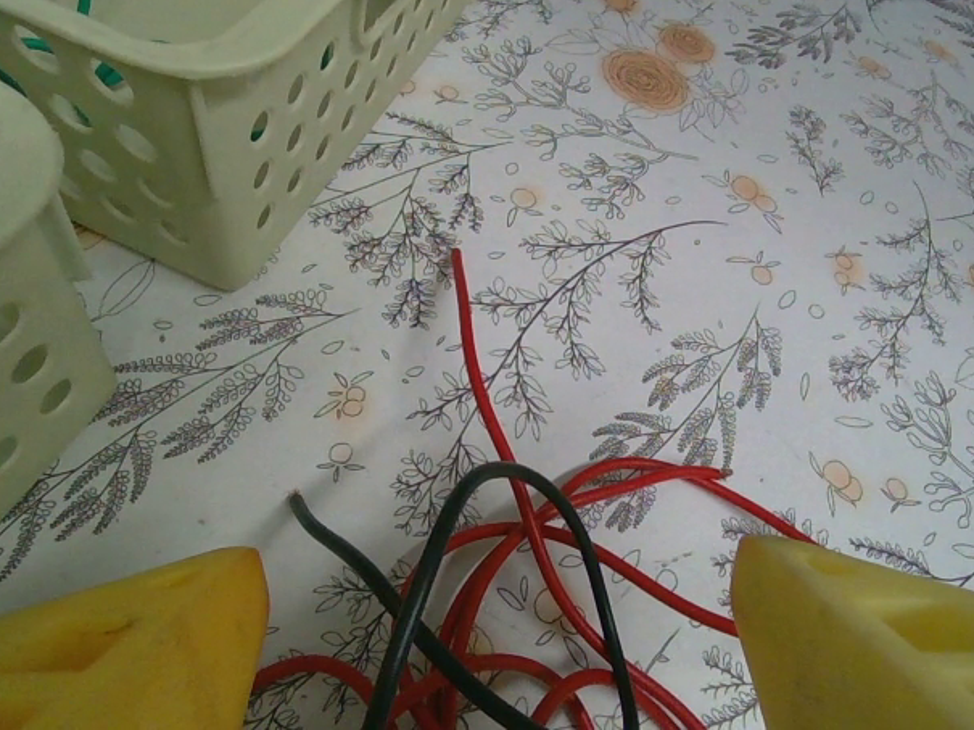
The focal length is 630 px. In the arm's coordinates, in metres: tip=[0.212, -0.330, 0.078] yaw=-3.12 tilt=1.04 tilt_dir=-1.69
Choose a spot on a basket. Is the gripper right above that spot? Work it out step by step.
Basket: pixel (218, 129)
Spot straight below the gripper: (441, 630)
Offset right in the picture ≈ -0.056 m
Offset up in the picture ≈ 0.077 m
Picture right, in the arm's axes = (cos(yaw), sin(yaw)) = (cos(-3.12), sin(-3.12)) = (-1.000, -0.022)
Picture up, in the arm's axes = (-sin(yaw), cos(yaw)) = (0.022, -1.000)
Move = offset right × picture right + offset up × picture up = -0.056 × (-1.000, -0.022) + 0.077 × (0.022, -1.000) = (0.058, -0.076) m
Target = tip + move = (0.212, -0.330) + (0.058, -0.076) = (0.270, -0.406) m
Distance to move = √(0.058² + (-0.076)²) = 0.096 m
Lined up (within 0.02 m)? 0.096 ≥ 0.02, so no
